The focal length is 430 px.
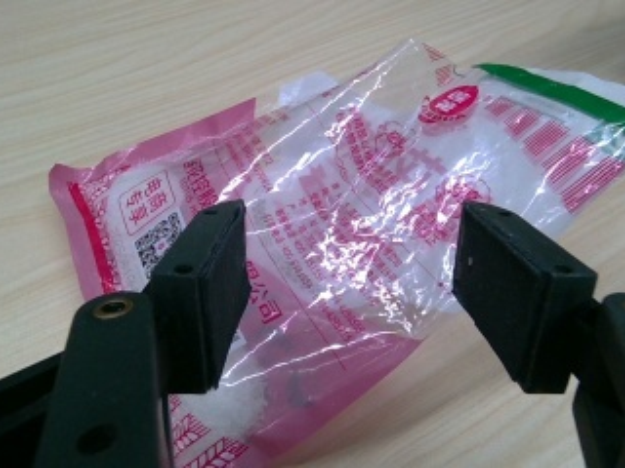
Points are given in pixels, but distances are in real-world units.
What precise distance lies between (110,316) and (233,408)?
0.086 metres

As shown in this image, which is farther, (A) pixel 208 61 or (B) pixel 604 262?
(A) pixel 208 61

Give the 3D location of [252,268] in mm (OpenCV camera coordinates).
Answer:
(-22, 13, 159)

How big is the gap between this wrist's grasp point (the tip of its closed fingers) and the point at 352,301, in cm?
4.7

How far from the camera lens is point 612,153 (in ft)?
0.477

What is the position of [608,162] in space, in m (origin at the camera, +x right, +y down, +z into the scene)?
(0.103, -0.025, 0.144)

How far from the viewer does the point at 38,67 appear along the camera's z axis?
27.5cm

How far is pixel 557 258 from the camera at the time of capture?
3.02 inches

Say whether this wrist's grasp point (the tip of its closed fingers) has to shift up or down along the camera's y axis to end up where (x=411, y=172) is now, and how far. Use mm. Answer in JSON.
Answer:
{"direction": "up", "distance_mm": 27}

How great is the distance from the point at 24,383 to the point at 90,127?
8.27 inches

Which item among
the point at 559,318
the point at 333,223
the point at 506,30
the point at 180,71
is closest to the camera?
the point at 559,318

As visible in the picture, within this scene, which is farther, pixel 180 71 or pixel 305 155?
pixel 180 71

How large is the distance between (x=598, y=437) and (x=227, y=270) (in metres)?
0.069

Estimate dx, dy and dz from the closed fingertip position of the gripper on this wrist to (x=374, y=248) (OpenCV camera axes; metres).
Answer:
(0.010, 0.004, 0.049)

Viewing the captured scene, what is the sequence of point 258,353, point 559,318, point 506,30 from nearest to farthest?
point 559,318 < point 258,353 < point 506,30

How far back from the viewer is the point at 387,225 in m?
0.164

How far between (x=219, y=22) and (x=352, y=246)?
0.747 ft

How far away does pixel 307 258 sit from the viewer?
0.162 metres

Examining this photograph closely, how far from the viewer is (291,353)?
0.488 feet

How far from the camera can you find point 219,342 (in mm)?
81

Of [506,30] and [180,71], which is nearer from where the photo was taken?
[180,71]

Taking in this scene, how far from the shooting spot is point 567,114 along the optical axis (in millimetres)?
161

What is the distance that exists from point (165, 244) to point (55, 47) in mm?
212

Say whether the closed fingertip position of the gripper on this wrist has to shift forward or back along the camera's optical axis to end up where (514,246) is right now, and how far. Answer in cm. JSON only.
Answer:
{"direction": "back", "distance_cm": 3.0}

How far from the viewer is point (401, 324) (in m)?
0.145

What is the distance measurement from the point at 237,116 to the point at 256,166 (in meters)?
0.048

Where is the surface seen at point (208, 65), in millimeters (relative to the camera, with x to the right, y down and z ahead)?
(-67, -109, 275)
